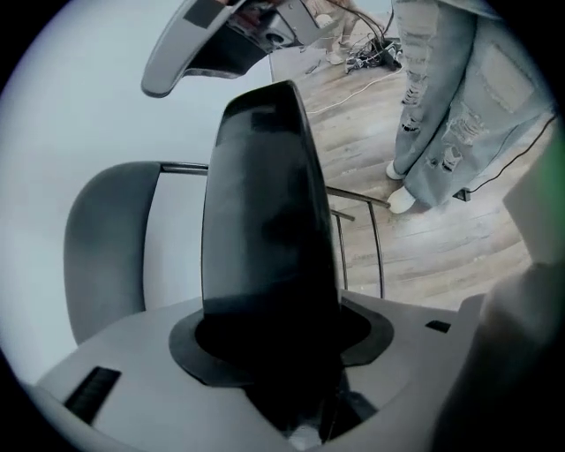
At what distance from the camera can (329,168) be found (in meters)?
0.788

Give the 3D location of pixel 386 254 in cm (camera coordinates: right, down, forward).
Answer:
(51.2, 15.0, 55.8)

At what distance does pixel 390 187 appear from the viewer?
0.569 metres

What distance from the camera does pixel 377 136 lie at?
61.6cm

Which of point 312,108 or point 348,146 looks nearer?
point 348,146

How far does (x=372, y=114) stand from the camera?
0.637 metres

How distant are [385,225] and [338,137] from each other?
640 mm

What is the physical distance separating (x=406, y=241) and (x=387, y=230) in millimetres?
108

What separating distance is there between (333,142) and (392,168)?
428 mm

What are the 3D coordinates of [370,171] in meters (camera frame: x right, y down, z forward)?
(0.485, -0.294, 0.636)

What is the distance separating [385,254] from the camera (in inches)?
22.04

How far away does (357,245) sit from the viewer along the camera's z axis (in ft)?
2.108

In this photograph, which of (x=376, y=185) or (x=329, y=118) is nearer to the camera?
(x=376, y=185)

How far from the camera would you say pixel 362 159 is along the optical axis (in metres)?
0.667

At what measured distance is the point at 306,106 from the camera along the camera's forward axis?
965 millimetres

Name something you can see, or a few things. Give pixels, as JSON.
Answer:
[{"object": "dark seat", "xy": [106, 252]}]

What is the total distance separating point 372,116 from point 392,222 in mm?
704

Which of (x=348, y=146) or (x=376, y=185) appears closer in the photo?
(x=376, y=185)
